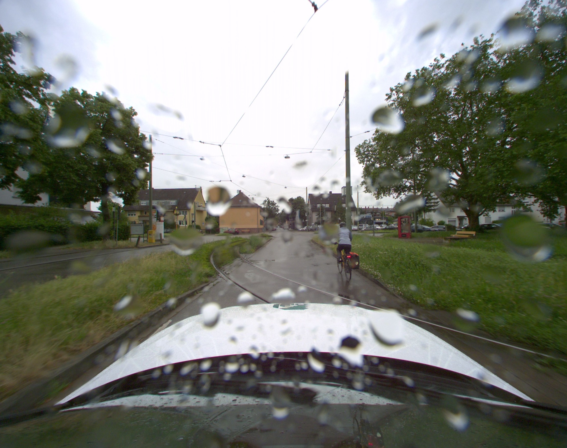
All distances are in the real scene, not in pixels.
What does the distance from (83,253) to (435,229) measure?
124ft

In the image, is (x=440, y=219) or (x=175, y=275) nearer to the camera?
(x=175, y=275)

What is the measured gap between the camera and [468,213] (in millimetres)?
23220

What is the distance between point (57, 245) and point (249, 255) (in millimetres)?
18650

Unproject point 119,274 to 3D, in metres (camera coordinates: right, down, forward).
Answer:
(-4.02, 1.22, 5.09)

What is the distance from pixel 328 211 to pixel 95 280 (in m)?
74.0

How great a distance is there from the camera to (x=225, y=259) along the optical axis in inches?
369

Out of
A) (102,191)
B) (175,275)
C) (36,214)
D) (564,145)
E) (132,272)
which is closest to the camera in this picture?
(132,272)

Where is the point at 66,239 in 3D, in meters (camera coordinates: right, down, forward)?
(-19.44, 1.46, 18.65)

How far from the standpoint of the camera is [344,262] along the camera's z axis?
6.08 meters

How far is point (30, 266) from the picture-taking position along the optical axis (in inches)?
363

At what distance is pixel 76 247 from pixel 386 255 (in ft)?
69.4

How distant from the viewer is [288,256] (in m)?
11.1

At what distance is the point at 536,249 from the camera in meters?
9.17

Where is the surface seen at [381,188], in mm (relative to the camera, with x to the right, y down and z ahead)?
(10698, -3867, 24081)

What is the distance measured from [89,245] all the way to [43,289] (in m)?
17.1

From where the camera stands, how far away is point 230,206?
2147 inches

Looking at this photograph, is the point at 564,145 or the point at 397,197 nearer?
the point at 564,145

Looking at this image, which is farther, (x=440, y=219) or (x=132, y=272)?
(x=440, y=219)

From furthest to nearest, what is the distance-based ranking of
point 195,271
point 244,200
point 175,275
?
point 244,200
point 195,271
point 175,275

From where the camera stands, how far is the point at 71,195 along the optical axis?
1571 cm

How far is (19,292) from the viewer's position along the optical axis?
3.68 meters

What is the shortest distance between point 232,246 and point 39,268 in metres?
9.48
